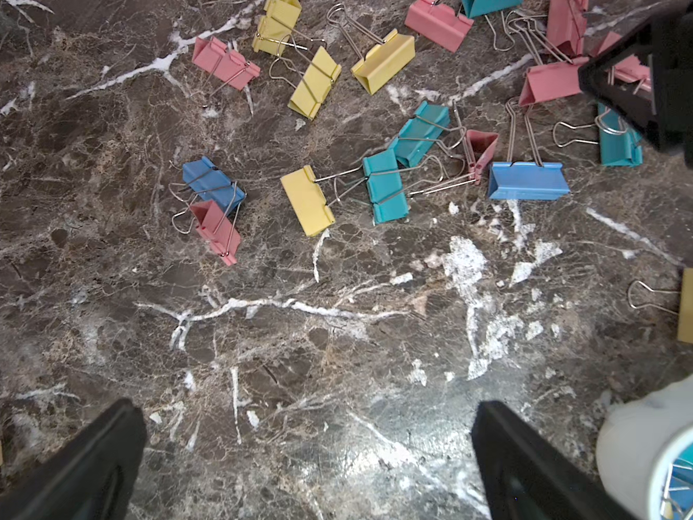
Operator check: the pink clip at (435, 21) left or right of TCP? right
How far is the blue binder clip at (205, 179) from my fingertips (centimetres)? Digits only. 23.1
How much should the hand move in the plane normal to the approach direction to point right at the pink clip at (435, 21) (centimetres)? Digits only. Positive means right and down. (10.6, -9.4)
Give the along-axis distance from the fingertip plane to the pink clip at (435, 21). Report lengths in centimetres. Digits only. 26.6
